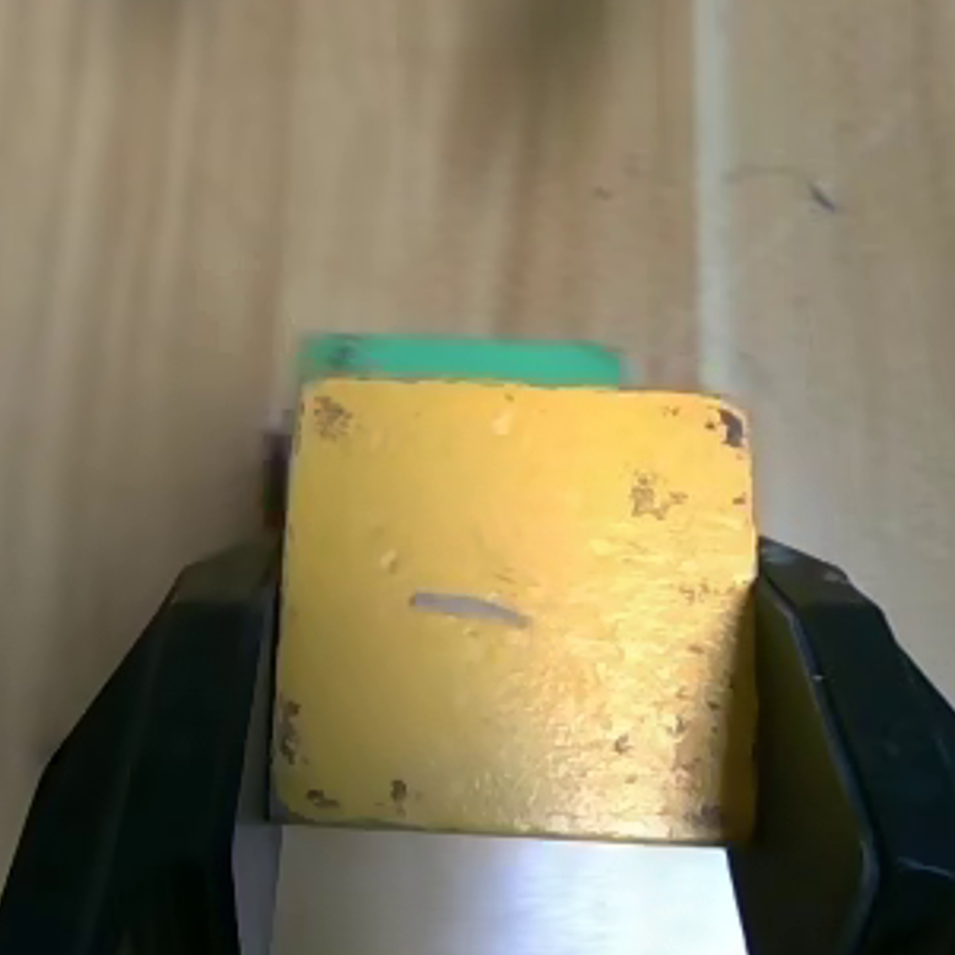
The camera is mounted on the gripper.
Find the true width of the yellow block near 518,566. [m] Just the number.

0.040

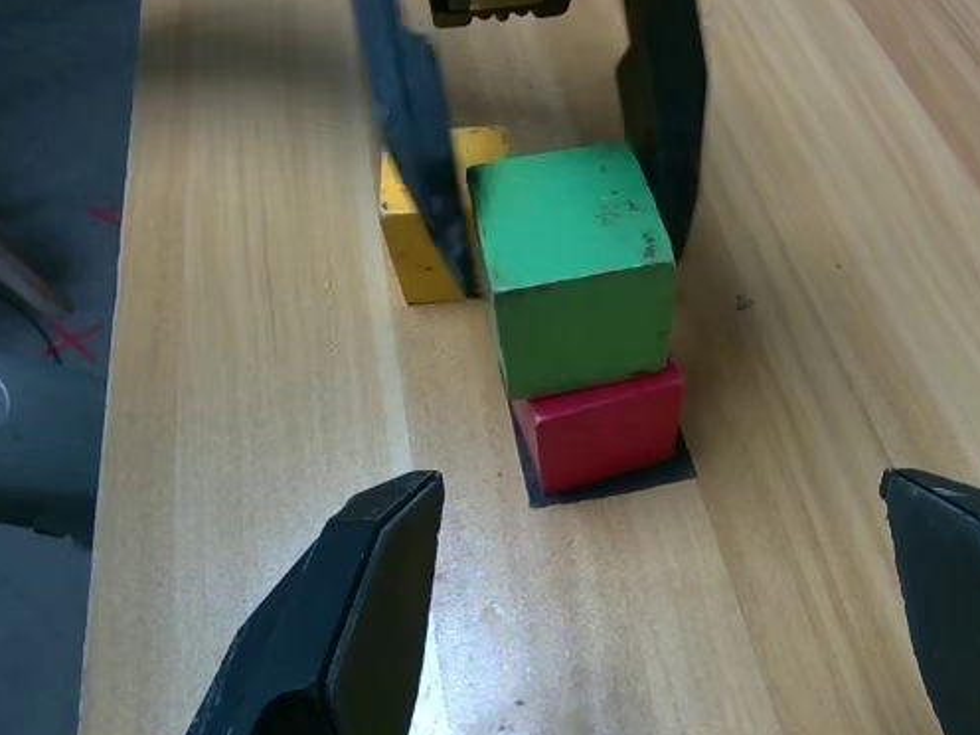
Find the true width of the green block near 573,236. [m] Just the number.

0.039

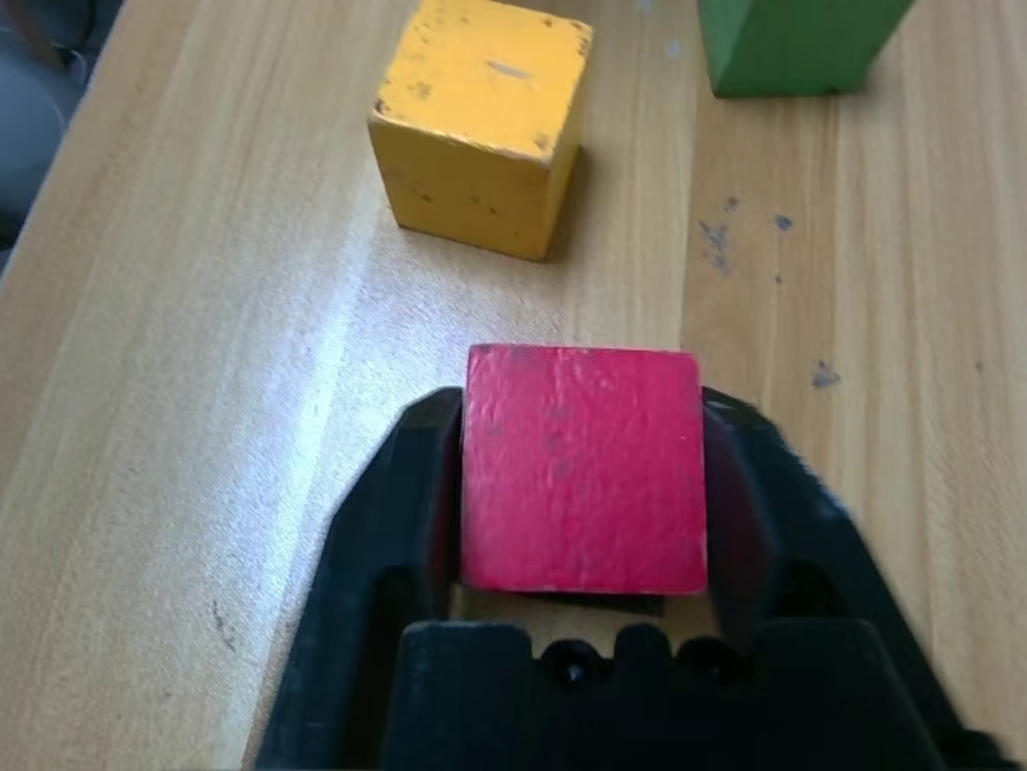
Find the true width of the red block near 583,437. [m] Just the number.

0.039

